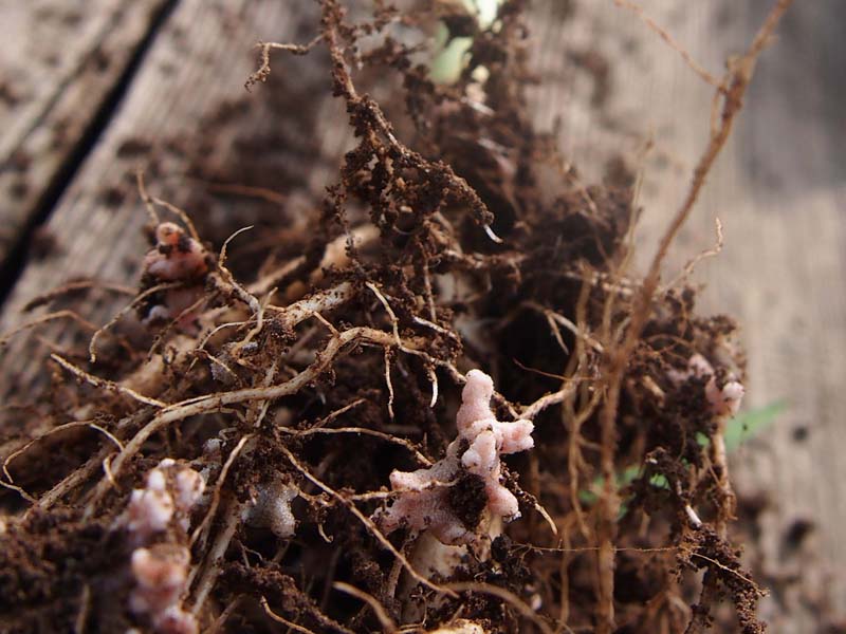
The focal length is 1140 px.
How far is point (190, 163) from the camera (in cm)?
12.2
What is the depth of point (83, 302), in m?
0.113
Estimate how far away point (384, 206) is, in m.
0.090
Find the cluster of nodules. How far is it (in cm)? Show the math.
Position in the image: (461, 463)
Edges: (417, 530), (493, 383)
Apparent span = √((493 - 417)² + (530 - 383)²) = 165 px
Physical span ≈ 1.2 cm
Distance from the camera = focal length × physical span / apparent span = 1140 × 1.2 / 165 = 8.3 cm
